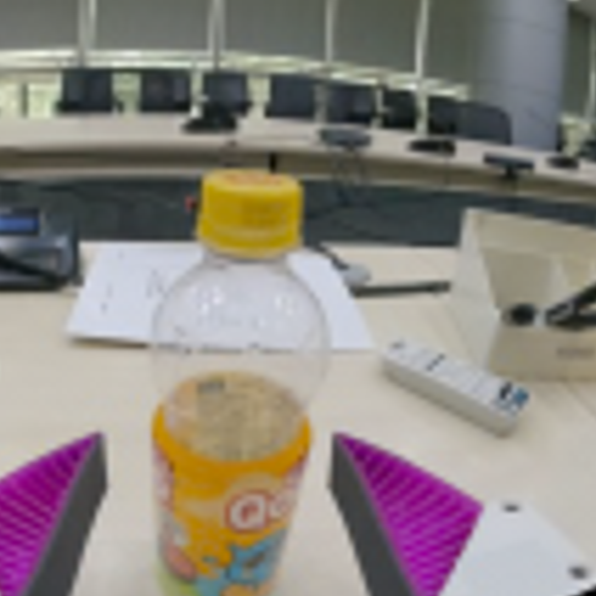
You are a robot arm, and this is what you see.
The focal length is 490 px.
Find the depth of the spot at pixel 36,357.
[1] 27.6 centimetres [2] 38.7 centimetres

[2] 38.7 centimetres

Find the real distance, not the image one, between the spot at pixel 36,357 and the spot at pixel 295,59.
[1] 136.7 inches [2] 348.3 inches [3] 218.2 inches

[3] 218.2 inches

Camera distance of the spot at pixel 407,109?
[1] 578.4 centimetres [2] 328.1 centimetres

[1] 578.4 centimetres

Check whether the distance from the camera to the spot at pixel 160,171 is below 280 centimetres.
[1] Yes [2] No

[1] Yes

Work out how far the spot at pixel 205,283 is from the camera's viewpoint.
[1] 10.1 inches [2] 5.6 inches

[2] 5.6 inches

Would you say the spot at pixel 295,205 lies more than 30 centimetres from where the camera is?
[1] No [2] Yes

[1] No

